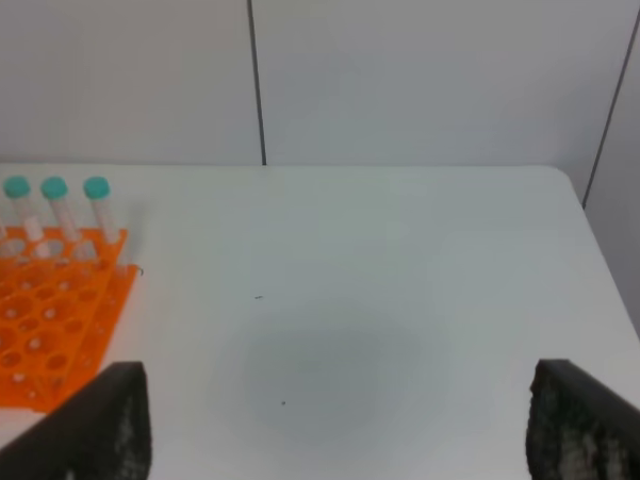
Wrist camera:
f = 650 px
How far is pixel (1, 316) from where the picture was taken (millimeters)? Answer: roughly 534 mm
State how much farther from the camera pixel (195, 241) is than pixel (514, 439). I need it in millimeters. Answer: roughly 176 mm
i need the depth for pixel (570, 246)
I need it in millimeters. Answer: roughly 679 mm
Which is further off, pixel (345, 158) or pixel (502, 369)? Answer: pixel (345, 158)
